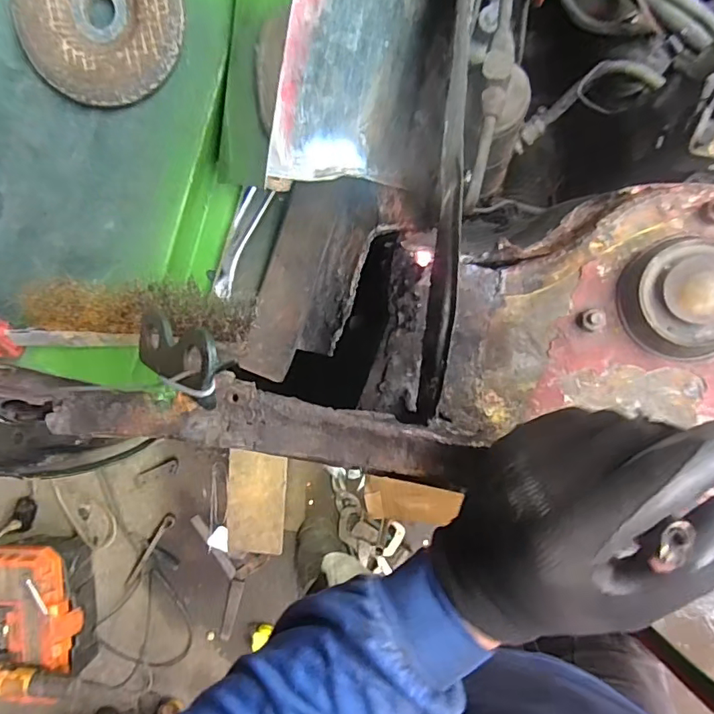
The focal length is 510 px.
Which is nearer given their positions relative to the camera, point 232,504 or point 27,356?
point 27,356

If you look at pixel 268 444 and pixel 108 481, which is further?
pixel 108 481

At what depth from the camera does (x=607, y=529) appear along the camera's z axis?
0.20m

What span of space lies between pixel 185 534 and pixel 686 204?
1.32 metres

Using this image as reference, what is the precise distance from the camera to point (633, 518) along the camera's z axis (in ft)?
0.64

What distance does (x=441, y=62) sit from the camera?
0.38m

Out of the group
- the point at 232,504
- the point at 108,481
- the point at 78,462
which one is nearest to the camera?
the point at 78,462

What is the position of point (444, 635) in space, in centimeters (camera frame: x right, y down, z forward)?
(4.5, 14.5, 25.0)

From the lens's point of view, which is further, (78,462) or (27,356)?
(78,462)

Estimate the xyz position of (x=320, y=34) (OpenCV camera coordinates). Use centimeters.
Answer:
(-2.1, -17.8, 31.3)

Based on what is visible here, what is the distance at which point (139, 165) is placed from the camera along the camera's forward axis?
0.931 feet

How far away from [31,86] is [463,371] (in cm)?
30.2

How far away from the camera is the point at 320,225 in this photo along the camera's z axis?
408 mm

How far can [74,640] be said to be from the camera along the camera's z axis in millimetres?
1201

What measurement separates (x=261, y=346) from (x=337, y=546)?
96.8 cm

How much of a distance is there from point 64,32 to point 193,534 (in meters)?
1.27

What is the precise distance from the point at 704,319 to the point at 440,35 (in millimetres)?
252

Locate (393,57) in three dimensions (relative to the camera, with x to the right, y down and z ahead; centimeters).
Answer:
(2.3, -19.0, 35.9)

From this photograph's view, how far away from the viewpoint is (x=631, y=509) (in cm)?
19.6

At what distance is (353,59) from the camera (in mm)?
335

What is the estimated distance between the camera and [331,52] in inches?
12.66

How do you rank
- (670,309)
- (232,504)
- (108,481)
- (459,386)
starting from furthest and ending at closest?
(108,481), (232,504), (459,386), (670,309)

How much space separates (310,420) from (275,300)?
0.13m
